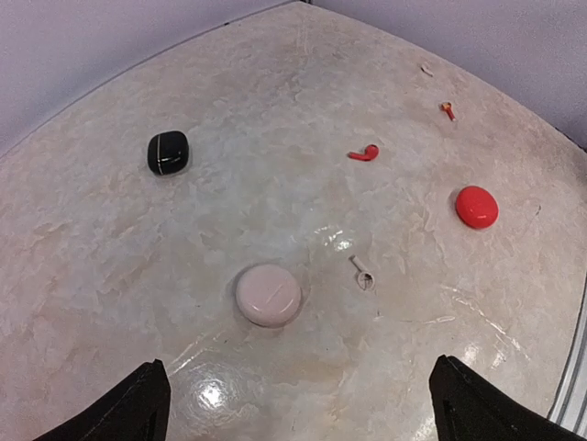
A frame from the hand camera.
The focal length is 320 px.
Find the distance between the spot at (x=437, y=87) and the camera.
44.9 centimetres
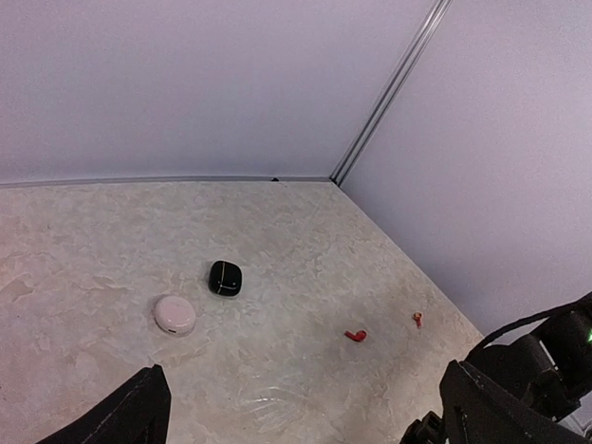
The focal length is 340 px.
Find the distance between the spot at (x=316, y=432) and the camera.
33.3 centimetres
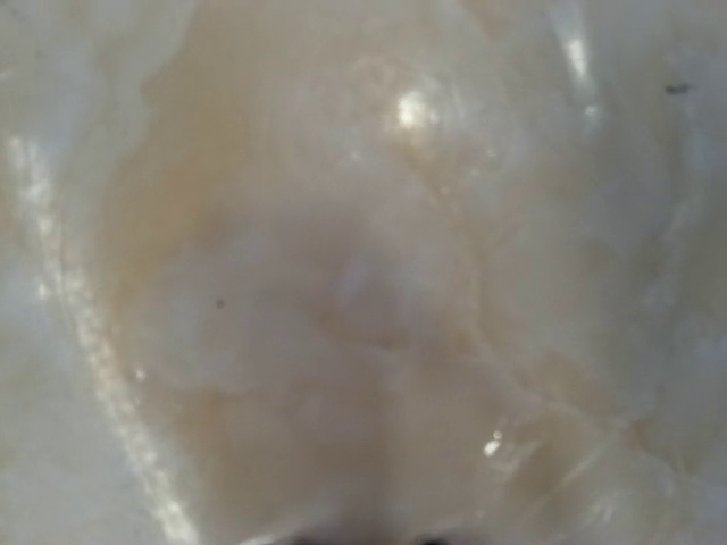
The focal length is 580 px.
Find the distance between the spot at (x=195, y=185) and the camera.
8.8 centimetres
